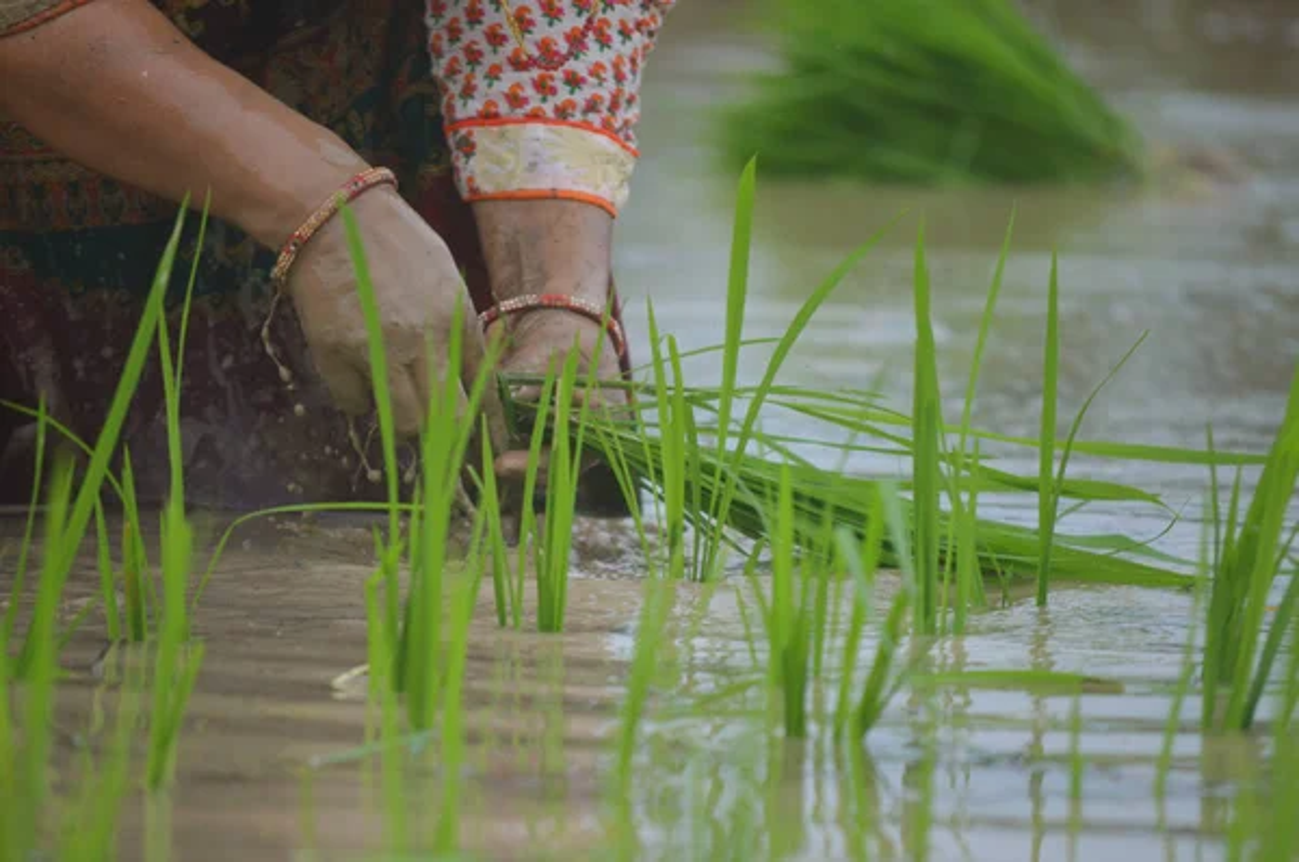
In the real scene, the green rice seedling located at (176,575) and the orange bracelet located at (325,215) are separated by twenty-nine centimetres, point to point.
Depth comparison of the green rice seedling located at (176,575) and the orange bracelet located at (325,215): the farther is the orange bracelet.
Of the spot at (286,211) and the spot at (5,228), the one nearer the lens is the spot at (286,211).
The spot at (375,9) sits one hundred sixty-three centimetres from the camera.
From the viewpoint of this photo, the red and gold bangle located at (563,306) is one hundred fifty-two centimetres away.
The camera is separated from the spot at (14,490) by one hundred sixty-four centimetres.
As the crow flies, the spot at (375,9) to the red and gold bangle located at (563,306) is twenty-one centimetres.
